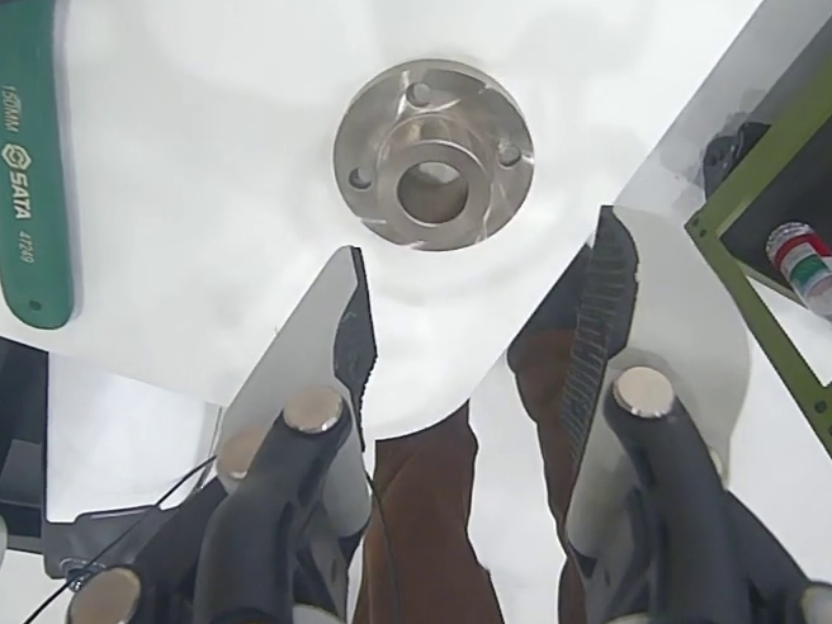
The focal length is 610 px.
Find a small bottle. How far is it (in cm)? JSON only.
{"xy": [803, 259], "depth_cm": 73.8}
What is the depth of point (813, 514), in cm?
132.7
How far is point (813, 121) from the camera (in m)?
0.678
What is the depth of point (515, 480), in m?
1.227
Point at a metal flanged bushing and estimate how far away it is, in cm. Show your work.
Position in the image: (431, 152)
Edges: (365, 88), (502, 225)
Apparent size = √((502 - 365)² + (225 - 88)²) = 194 px
Real size ≈ 5.3 cm
Distance from the camera = focal length · real size / apparent size = 610 · 5.3 / 194 = 16.7 cm
